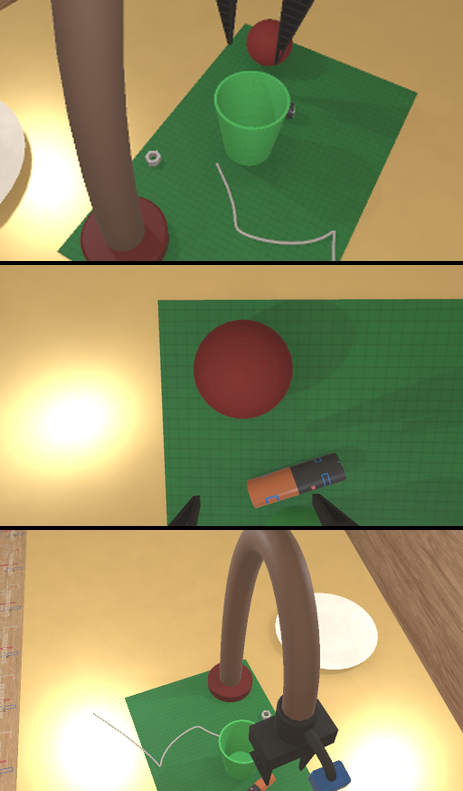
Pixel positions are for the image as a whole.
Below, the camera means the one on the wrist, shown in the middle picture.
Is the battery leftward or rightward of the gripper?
right
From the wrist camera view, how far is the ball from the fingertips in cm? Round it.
roughly 7 cm
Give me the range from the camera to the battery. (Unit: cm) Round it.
roughly 19 cm
